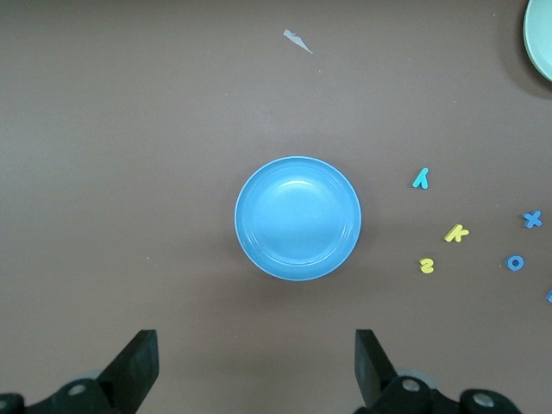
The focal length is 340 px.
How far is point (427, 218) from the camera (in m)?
0.54
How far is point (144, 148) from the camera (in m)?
0.55
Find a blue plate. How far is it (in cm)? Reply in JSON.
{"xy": [297, 207], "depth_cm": 54.0}
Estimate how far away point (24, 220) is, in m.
0.57
